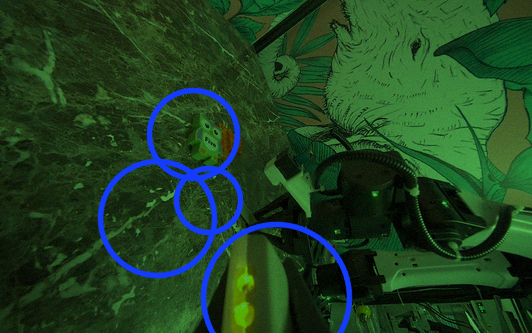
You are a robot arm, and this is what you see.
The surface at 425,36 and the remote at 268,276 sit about 82.1 cm from each other.
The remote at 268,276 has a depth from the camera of 6.0 cm.
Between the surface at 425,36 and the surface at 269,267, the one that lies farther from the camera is the surface at 425,36.
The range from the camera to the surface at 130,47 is 24.4 cm.
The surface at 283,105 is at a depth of 79.0 cm.
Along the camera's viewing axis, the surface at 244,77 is 54.7 cm out.
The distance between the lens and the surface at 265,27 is 73.8 cm.
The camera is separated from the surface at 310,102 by 74.0 cm.
